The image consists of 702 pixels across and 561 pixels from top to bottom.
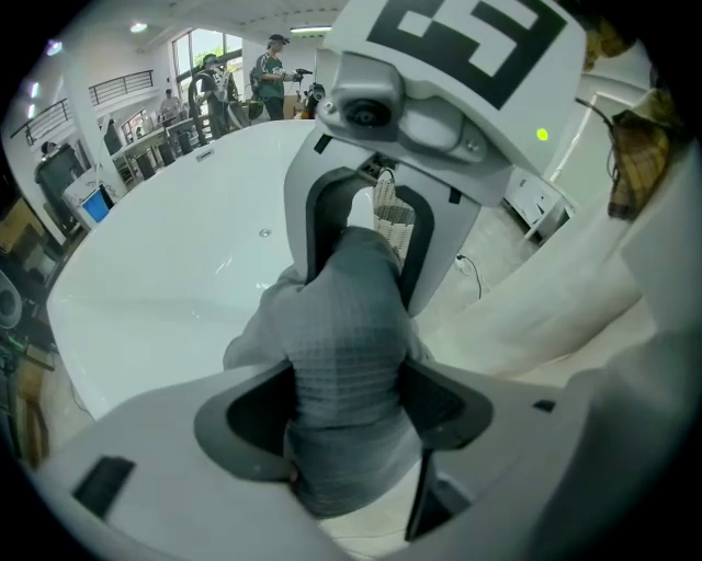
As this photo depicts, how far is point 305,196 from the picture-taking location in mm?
105

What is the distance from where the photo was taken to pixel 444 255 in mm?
99

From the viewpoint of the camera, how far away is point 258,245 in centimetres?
72.8

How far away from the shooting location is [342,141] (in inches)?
3.55

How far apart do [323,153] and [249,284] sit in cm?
64.4

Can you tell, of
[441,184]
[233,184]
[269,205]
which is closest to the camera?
[441,184]

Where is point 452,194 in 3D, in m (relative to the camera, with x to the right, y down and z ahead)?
(0.065, -0.055, 0.088)

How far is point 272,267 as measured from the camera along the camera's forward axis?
0.665 m

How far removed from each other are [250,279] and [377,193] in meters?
0.646

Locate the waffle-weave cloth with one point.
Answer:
(346, 351)

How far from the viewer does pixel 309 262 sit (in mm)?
119

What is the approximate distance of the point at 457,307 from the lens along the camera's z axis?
2.771ft

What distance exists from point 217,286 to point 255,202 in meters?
0.529

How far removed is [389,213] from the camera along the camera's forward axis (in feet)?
2.605

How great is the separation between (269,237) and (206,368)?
628 millimetres

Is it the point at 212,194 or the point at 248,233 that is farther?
the point at 248,233

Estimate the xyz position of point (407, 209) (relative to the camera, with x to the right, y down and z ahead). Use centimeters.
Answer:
(29.6, -36.2, 78.0)

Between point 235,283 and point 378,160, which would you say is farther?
point 235,283
